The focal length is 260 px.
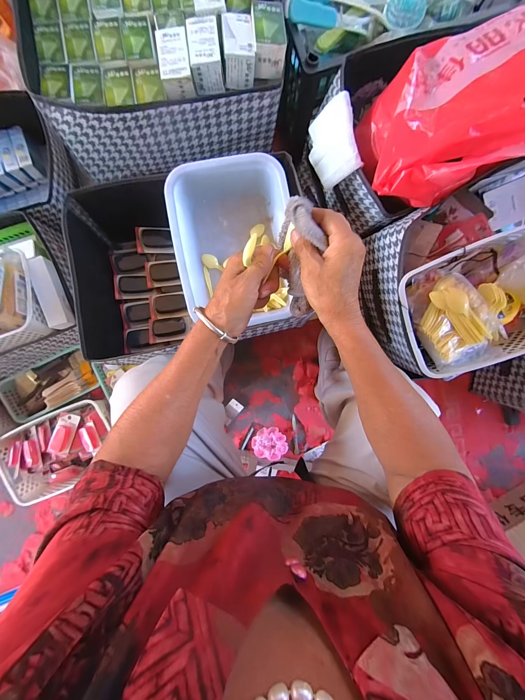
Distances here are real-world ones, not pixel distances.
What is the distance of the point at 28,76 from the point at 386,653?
0.823 m

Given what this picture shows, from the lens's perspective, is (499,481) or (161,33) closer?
(161,33)

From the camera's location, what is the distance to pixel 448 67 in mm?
384

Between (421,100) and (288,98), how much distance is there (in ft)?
1.399

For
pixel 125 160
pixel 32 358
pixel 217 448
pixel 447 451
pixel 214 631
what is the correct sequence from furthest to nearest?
pixel 32 358 → pixel 125 160 → pixel 217 448 → pixel 447 451 → pixel 214 631

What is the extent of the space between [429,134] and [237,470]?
1.821ft

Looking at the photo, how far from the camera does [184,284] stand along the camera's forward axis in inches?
18.37

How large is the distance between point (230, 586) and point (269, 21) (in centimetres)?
72.9

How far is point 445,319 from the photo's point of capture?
0.445 meters

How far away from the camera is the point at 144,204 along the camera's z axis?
71.4 cm

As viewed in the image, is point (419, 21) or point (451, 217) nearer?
point (451, 217)

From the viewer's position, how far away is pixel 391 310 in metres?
0.490

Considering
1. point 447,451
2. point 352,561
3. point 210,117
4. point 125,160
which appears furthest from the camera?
point 125,160

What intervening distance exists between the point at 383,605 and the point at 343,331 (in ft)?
0.696

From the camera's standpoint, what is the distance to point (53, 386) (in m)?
0.719

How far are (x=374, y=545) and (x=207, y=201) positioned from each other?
1.861 feet

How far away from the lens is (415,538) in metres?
0.226

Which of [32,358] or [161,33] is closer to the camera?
[161,33]

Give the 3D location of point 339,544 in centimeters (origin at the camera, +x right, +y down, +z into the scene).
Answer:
(6.6, 16.6, 22.5)

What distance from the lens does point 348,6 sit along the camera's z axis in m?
0.598

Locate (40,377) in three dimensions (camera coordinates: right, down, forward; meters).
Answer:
(-0.602, 0.075, 0.715)

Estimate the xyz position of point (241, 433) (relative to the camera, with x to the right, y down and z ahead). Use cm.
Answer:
(-6.2, 24.7, 78.1)

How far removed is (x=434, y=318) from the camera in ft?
1.465
